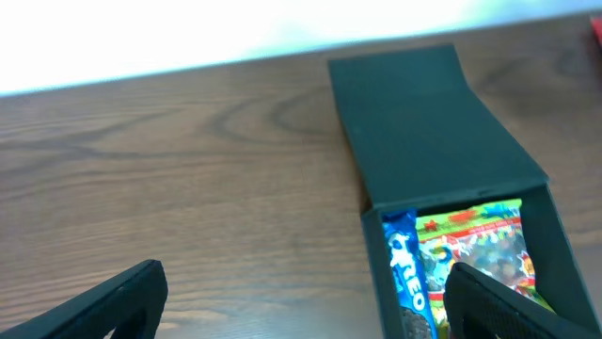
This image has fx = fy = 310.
- the box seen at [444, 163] L/R of the fingertips: right
- tool tip to the box along axis (cm): 25.5
